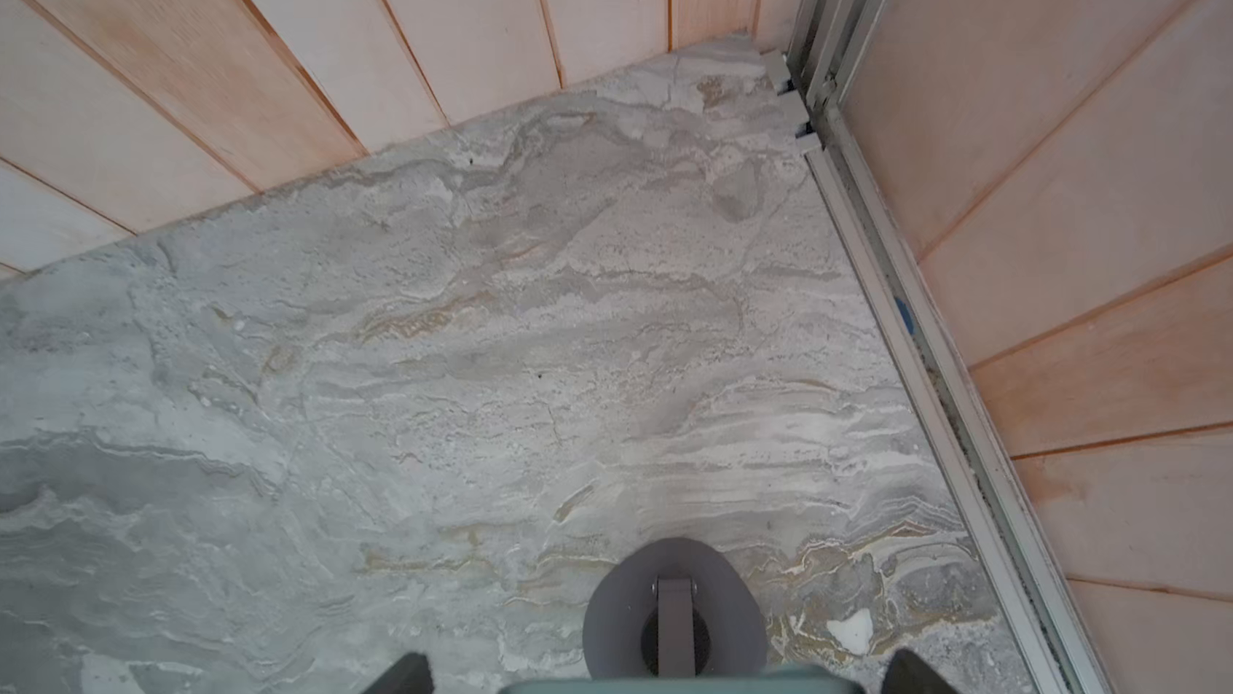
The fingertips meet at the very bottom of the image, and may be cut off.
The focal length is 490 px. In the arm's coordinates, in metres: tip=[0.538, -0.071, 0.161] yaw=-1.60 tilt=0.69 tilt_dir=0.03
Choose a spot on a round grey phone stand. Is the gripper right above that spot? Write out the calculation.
Round grey phone stand: pixel (672, 620)
Spot straight below the gripper: (649, 680)
Error right in the image ≈ 0.003 m
Error up in the image ≈ -0.014 m (measured parallel to the ground, though from here the point appears above the landing spot)
Image right, in the arm's axes = (cos(yaw), sin(yaw)) = (cos(-1.60), sin(-1.60)) = (-0.029, -1.000)
Image up, in the arm's axes = (-sin(yaw), cos(yaw)) = (1.000, -0.029)
Move = error right × image right + error up × image up = 0.003 × (-0.029, -1.000) + (-0.014) × (1.000, -0.029) = (-0.014, -0.003) m
Target = tip + move = (0.538, -0.071) + (-0.014, -0.003) = (0.524, -0.074) m
Distance to move = √((-0.014)² + (-0.003)²) = 0.014 m
Lined up (within 0.02 m)? 0.014 < 0.02, so yes
